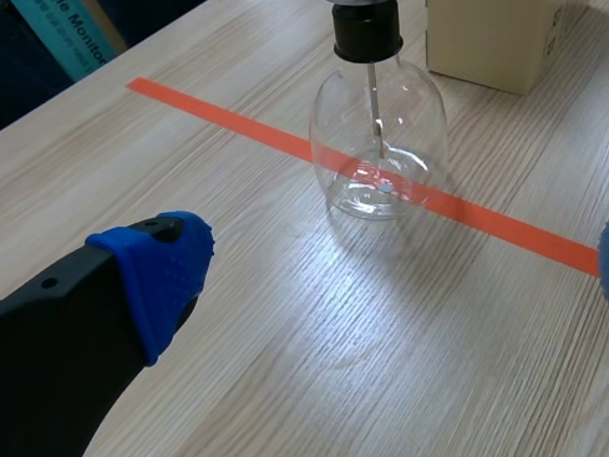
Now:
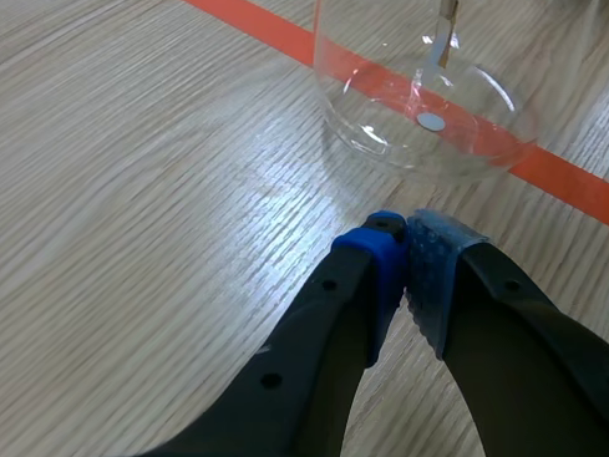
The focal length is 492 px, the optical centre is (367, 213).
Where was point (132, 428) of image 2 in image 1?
[242, 348]
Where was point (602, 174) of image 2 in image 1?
[481, 204]
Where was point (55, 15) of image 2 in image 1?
[176, 154]
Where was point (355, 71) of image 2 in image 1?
[341, 165]
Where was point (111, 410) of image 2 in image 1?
[232, 341]
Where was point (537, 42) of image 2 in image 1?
[451, 130]
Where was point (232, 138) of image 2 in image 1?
[277, 210]
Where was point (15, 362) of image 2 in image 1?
[186, 326]
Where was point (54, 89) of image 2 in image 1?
[182, 195]
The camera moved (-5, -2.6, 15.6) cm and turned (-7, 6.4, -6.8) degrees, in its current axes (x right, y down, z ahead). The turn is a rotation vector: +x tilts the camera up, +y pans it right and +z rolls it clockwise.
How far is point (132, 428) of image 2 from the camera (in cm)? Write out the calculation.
Match in image 1: (242, 348)
Lens distortion: small
With the camera's turn undone = (242, 348) rotated by (7, -6.4, 6.8) degrees = (173, 270)
Shift in y = 270 - 428 = -158 px
Pixels from centre = 270 - 213 = 57 px
Depth = (focal length · move down - pixels from centre · move ahead) / shift = (492 · (-2.6) - 57 · 15.6) / (-158) = (-1279.2 - 889.2) / (-158) = -2168.4 / (-158) = 13.7 cm
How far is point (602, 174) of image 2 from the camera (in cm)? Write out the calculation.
Match in image 1: (481, 204)
Lens distortion: small
With the camera's turn undone = (481, 204) rotated by (7, -6.4, 6.8) degrees = (429, 155)
Shift in x = 429 - 602 = -173 px
Pixels from centre = 429 - 367 = 62 px
Depth = (focal length · move right - pixels from centre · move ahead) / shift = (492 · (-5) - 62 · 15.6) / (-173) = (-2460 - 967.2) / (-173) = -3427.2 / (-173) = 19.8 cm
